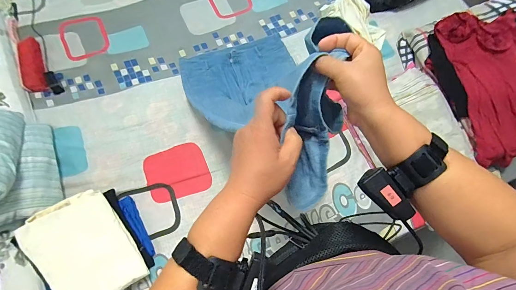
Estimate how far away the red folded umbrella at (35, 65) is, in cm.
106.5
